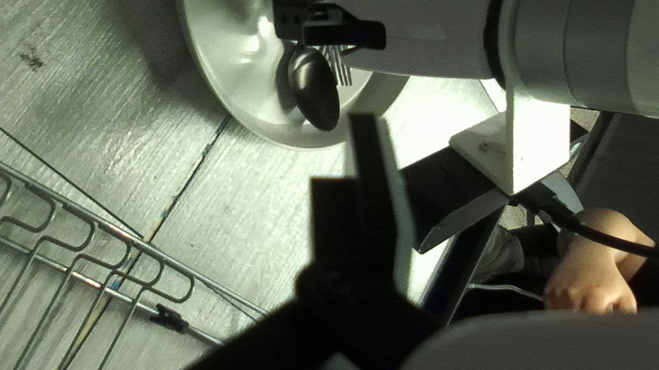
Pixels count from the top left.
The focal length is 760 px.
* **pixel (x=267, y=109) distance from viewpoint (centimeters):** 54.3
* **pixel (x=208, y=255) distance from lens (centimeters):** 53.4
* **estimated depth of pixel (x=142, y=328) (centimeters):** 50.4
